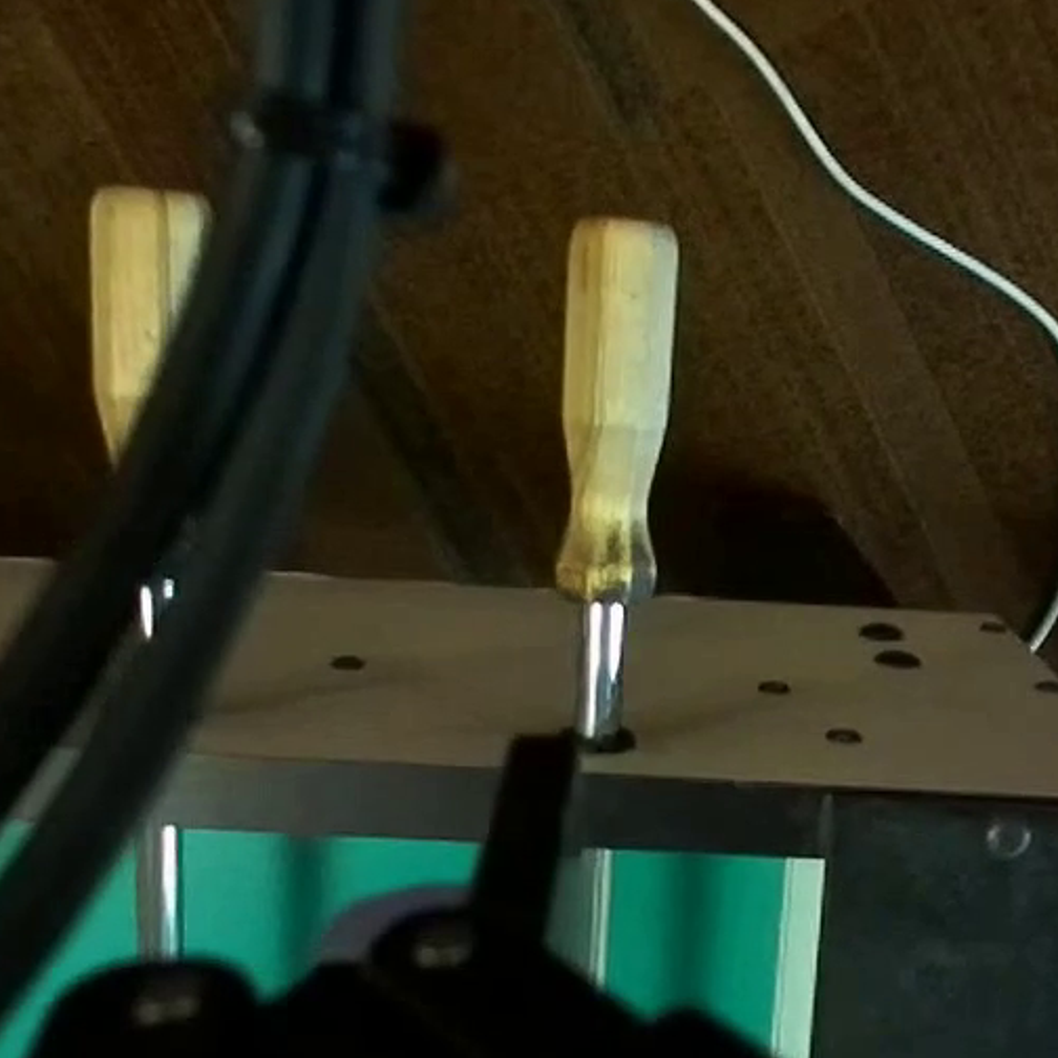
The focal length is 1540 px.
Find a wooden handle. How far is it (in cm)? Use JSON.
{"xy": [620, 250], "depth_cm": 48.4}
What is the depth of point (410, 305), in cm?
133.2
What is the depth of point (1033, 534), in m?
1.411
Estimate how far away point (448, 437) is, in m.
1.358
